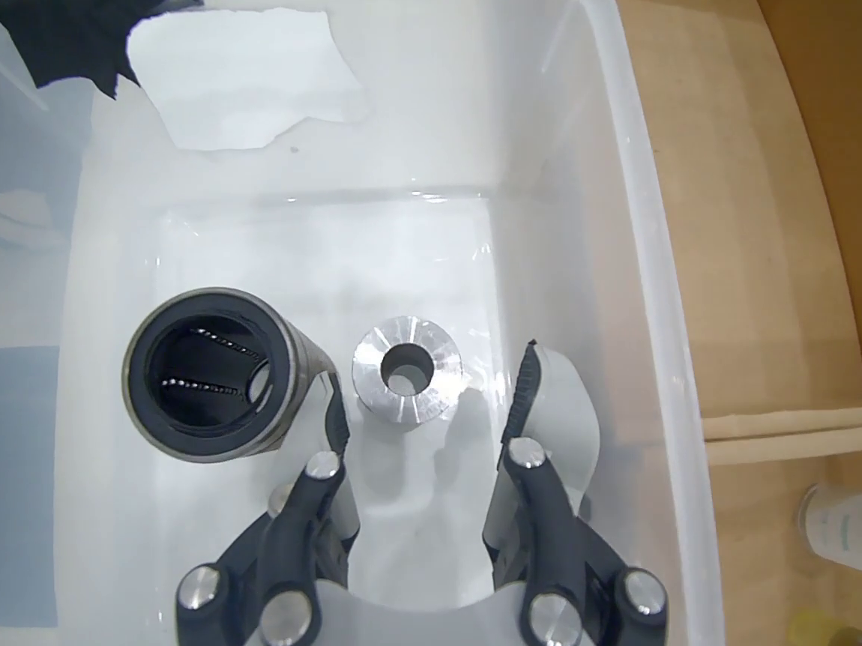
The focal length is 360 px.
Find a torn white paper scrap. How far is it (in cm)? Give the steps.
Pixel: (240, 75)
Edges: (141, 82), (356, 78)
Size in the image = sqrt((356 - 141)^2 + (82 - 78)^2) = 215 px
Physical size ≈ 7.3 cm
Distance from the camera = focal length * physical size / size in the image = 360 * 7.3 / 215 = 12.2 cm
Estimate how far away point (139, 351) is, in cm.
10.0
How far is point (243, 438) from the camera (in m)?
0.099
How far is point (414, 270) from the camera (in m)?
0.183
